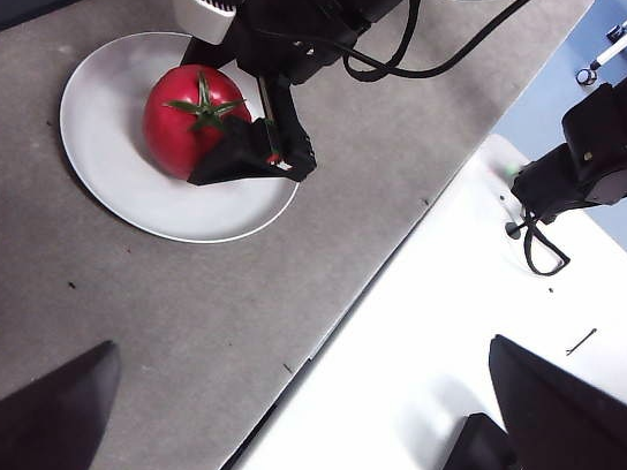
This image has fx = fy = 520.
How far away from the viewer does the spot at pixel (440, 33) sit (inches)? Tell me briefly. Roughly 24.5 inches from the viewpoint.
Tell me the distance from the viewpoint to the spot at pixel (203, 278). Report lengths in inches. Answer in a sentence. Its depth is about 15.0 inches.
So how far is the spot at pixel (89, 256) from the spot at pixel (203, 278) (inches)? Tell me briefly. Around 3.1 inches.
